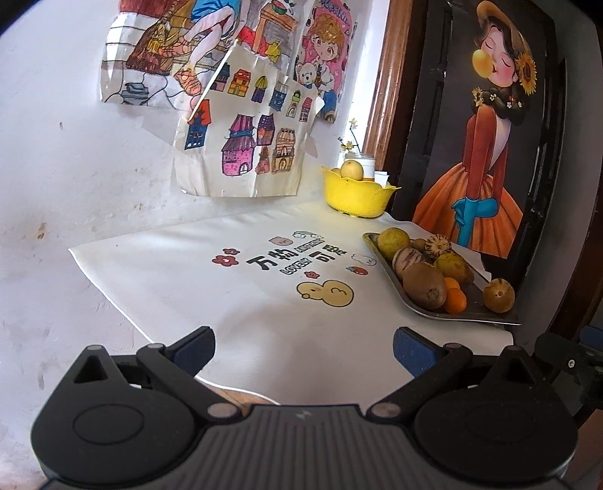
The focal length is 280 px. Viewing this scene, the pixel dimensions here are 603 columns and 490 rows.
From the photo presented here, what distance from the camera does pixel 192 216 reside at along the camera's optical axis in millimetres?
426

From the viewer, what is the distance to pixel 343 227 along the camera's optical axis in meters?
0.595

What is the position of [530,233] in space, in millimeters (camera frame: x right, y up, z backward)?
(1146, 141, -1062)

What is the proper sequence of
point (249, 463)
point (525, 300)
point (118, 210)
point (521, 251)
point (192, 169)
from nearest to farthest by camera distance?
point (249, 463)
point (118, 210)
point (192, 169)
point (521, 251)
point (525, 300)

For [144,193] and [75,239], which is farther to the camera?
[144,193]

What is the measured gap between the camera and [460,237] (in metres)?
1.061

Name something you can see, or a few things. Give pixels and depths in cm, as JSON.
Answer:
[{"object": "white printed cloth", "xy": [226, 287], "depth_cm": 27.2}]

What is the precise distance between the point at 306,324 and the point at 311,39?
0.608m

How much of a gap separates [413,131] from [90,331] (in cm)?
108.7

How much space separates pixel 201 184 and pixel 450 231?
1.012 m

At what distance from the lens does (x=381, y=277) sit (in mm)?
379

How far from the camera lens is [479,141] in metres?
0.898

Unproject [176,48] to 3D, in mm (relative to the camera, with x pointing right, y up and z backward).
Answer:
(-172, 287, -264)

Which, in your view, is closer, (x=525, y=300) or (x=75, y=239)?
(x=75, y=239)

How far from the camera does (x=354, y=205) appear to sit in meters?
0.673

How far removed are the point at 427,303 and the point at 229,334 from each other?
0.213m

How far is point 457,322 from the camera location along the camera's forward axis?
11.41 inches

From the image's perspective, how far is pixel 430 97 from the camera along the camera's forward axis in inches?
33.06
